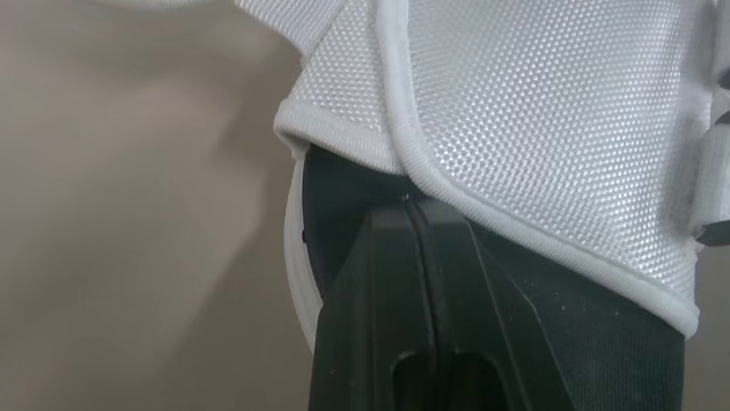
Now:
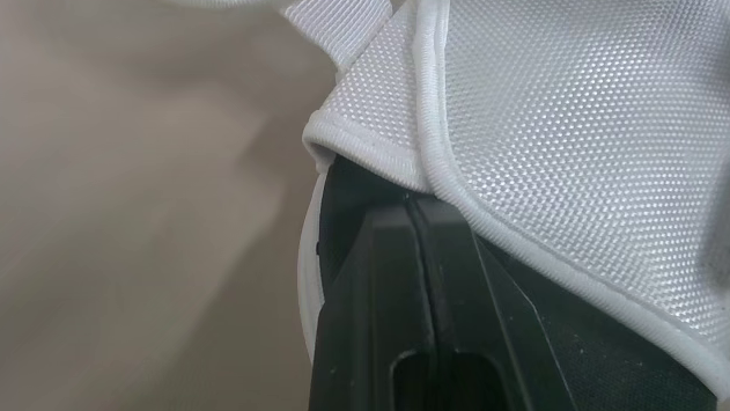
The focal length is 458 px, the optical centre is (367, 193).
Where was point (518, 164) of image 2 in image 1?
[487, 141]
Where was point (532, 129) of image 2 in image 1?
[499, 103]
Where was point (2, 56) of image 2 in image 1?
out of view
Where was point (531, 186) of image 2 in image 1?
[500, 161]
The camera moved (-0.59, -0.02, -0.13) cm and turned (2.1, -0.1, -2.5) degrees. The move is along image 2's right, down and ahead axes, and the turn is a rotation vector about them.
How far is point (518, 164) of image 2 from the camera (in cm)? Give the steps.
In image 1: (487, 141)
Lens distortion: small
Corrected for the turn = (487, 141) rotated by (-2.1, 0.1, 2.5) degrees = (489, 163)
Parallax in x = 489 - 518 = -29 px
Pixels from centre = 489 - 367 = 122 px
Depth = (focal length · move right - pixels from centre · move ahead) / parallax = (458 · (-0.59) - 122 · (-0.13)) / (-29) = (-270.22 - (-15.86)) / (-29) = -254.36 / (-29) = 8.8 cm
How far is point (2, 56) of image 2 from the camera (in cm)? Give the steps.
In image 1: out of view, so can't triangulate
Depth ≈ 14.1 cm
